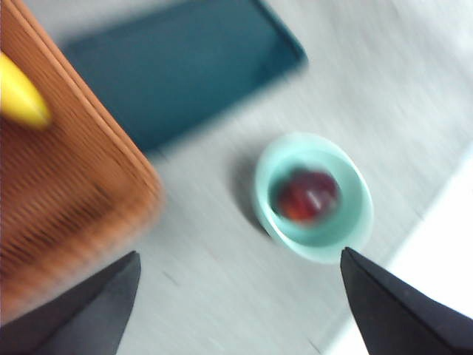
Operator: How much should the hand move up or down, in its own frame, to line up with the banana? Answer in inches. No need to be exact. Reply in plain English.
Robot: It's 1 inch up.
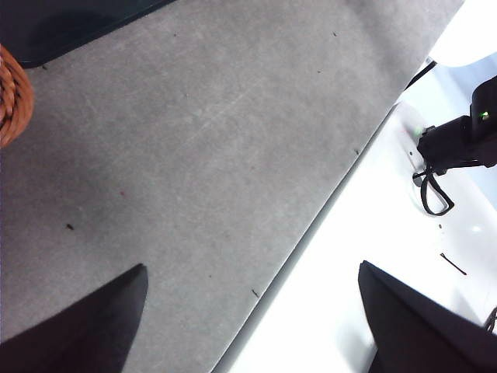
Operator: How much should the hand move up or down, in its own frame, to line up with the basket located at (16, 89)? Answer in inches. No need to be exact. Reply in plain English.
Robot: It's 2 inches up.
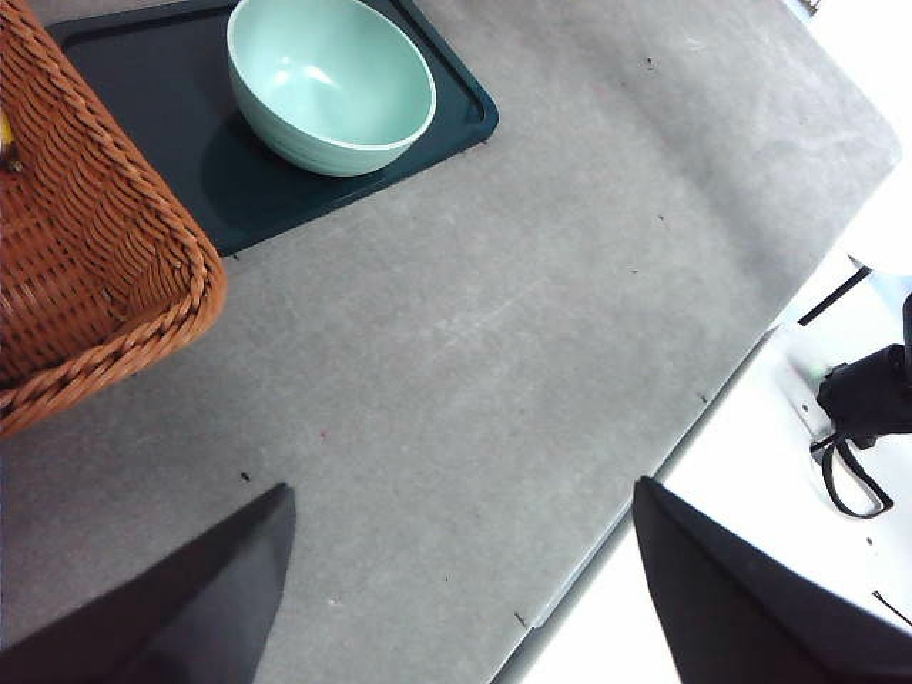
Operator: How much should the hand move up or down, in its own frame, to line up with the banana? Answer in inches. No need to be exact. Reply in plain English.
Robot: It's 2 inches up.
